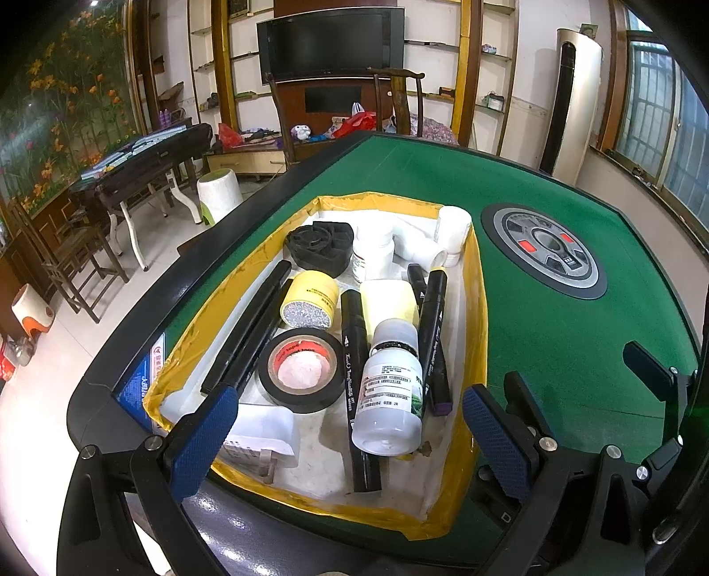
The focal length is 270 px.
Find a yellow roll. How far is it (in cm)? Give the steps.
Position in the image: (310, 299)
Opposite edges: (306, 326), (314, 270)
Apparent size = √((314 - 306)² + (326 - 270)²) = 57 px
Physical size ≈ 4.3 cm
Depth = focal length · physical size / apparent size = 270 · 4.3 / 57 = 20.4 cm
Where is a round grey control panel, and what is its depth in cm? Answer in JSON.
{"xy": [545, 250], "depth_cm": 31.2}
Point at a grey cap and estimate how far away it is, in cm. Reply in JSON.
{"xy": [396, 332], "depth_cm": 16.3}
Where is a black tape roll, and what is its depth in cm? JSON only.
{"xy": [303, 369], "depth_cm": 19.5}
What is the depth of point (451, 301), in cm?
23.6
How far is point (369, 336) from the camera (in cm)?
18.7
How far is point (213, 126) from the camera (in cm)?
222.2
